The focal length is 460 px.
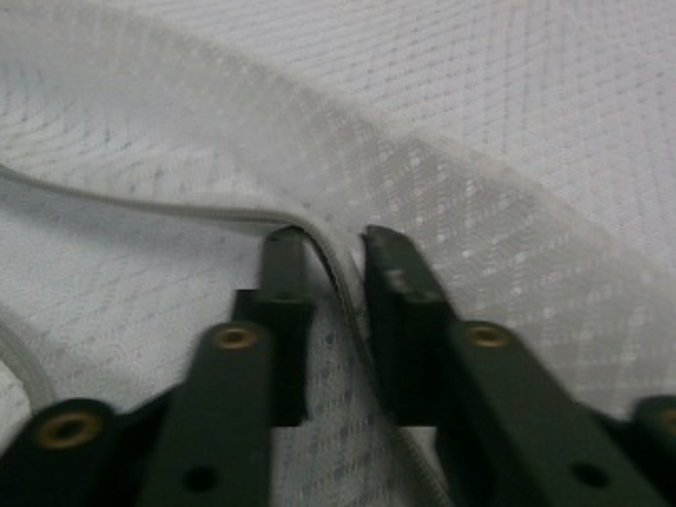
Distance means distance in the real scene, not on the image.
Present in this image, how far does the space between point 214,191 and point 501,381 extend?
7.2 centimetres

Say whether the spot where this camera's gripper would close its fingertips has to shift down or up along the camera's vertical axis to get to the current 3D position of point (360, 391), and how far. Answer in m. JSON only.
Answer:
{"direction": "down", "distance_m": 0.019}

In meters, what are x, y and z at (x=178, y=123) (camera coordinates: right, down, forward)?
(-0.045, -0.036, 0.125)

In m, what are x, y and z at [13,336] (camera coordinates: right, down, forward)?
(-0.064, 0.016, 0.086)

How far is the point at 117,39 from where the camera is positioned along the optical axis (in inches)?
5.38

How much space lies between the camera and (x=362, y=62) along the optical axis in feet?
0.49

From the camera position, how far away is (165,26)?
0.454 feet

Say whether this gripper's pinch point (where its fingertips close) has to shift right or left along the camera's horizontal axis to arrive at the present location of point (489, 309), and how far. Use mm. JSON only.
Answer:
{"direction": "right", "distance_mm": 30}

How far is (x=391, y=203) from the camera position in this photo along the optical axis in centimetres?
11.0

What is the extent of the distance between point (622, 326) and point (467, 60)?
3.73 inches

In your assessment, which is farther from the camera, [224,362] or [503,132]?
[503,132]

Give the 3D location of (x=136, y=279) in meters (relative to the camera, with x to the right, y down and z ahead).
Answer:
(-0.042, 0.006, 0.094)

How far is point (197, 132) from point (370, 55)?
0.07 metres

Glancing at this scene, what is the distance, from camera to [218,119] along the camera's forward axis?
0.12 metres

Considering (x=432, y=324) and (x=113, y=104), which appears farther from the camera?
(x=113, y=104)

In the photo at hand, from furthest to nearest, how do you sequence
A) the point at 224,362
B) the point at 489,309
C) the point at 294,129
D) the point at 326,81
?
1. the point at 326,81
2. the point at 294,129
3. the point at 489,309
4. the point at 224,362

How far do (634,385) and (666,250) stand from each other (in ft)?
0.14

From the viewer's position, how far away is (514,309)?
96 millimetres

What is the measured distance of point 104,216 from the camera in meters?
0.10

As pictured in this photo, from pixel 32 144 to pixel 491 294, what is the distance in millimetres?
120

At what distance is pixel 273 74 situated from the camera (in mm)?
128

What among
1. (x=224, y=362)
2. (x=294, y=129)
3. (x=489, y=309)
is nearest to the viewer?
(x=224, y=362)

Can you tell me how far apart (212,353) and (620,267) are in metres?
0.10

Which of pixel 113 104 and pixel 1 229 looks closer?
pixel 1 229

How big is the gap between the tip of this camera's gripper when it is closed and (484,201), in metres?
0.04

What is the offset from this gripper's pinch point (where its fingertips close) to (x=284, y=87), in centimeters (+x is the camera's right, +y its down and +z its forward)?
(-1.6, -5.2, 1.3)

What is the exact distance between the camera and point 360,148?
11.8cm
